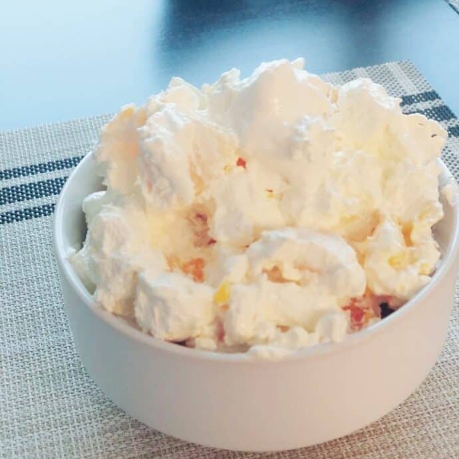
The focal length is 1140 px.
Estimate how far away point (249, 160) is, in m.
0.40
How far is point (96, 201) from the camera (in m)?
0.42
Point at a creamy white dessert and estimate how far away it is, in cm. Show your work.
Position in the image: (262, 211)
Edges: (70, 256), (454, 184)
Size in pixels = √((454 − 70)² + (256 − 184)²) = 391 px
Actual size ≈ 13.5 cm
Depth = focal length × actual size ÷ size in pixels = 1140 × 13.5 ÷ 391 = 39.4 cm
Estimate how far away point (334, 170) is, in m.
0.40
